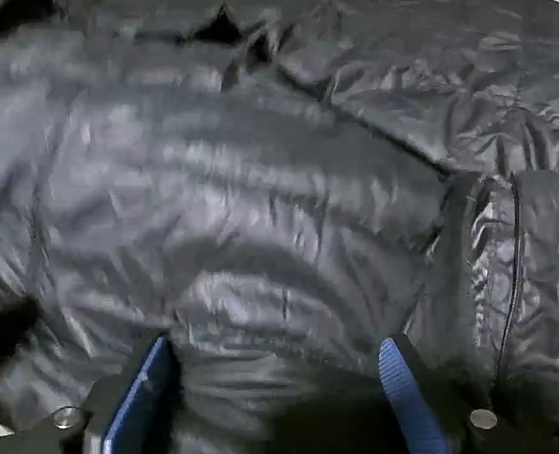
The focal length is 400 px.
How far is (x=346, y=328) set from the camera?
116mm

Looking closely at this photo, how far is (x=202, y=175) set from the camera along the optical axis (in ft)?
0.474

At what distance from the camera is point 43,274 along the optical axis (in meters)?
0.136

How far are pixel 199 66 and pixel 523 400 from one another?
21.9 centimetres

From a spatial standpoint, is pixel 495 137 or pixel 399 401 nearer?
pixel 399 401

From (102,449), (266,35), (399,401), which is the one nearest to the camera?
(102,449)

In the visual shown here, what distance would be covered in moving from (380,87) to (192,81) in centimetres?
9.9

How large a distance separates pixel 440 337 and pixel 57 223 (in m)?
0.152

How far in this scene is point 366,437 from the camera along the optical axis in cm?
9.5

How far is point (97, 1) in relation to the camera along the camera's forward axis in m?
0.278

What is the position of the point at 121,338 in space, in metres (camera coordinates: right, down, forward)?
(-0.052, 0.037, 0.120)

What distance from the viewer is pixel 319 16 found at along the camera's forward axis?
9.04 inches

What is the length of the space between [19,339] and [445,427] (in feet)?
0.471

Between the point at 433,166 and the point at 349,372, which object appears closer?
the point at 349,372

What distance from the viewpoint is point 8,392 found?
11.0cm

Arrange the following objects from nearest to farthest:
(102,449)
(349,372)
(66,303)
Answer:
(102,449) → (349,372) → (66,303)

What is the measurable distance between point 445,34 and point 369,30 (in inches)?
1.83

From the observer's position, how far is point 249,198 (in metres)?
0.138

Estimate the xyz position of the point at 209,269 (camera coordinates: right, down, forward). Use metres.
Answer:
(-0.023, 0.014, 0.128)

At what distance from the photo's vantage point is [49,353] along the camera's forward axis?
11.9 centimetres

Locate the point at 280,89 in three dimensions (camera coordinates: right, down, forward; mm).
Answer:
(0, -67, 186)

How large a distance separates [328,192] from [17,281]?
130mm

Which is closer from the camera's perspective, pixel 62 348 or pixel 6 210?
pixel 62 348
